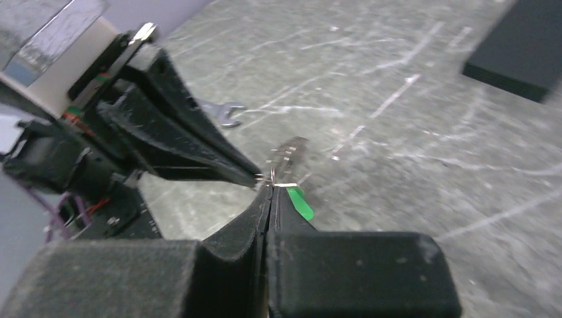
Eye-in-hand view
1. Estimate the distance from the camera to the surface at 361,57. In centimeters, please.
46.1 cm
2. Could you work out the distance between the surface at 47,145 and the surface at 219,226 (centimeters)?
24.3 cm
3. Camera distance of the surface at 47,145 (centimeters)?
36.5 cm
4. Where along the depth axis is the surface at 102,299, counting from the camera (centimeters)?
2.9 cm
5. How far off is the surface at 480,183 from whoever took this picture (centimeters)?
32.4 cm
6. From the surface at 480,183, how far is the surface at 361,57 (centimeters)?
25.5 cm
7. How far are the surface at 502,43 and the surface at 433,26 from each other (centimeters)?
10.7 cm
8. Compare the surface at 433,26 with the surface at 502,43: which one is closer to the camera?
The surface at 502,43
